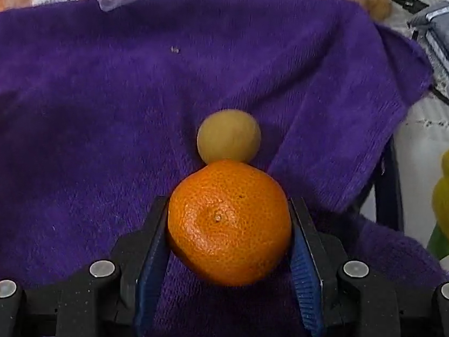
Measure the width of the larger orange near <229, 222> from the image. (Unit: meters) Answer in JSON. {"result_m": 0.038}
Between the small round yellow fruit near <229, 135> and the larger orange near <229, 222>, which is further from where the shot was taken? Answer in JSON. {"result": "small round yellow fruit"}
